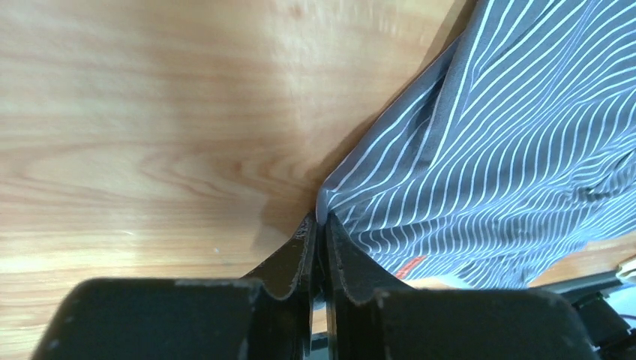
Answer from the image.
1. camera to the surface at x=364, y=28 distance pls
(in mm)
98
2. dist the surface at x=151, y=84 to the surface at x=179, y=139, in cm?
2.0
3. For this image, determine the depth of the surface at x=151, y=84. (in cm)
8.9
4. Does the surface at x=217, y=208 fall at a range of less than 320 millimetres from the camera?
yes
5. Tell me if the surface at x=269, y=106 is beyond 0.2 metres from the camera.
no
